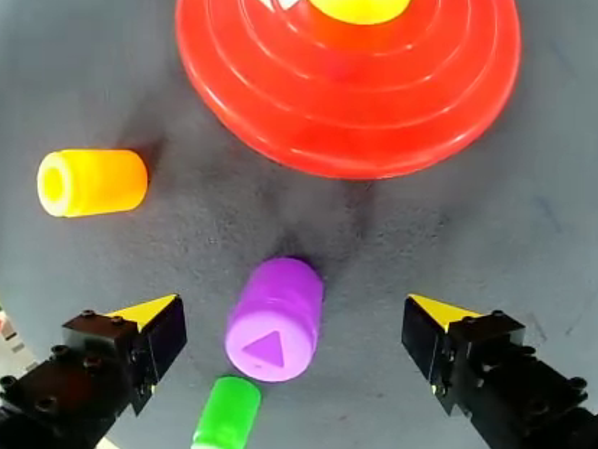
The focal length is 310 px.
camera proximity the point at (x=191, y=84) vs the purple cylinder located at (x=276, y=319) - The purple cylinder located at (x=276, y=319)
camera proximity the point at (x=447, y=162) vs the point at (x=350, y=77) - The point at (x=350, y=77)
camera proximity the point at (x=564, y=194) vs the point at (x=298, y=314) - The point at (x=298, y=314)
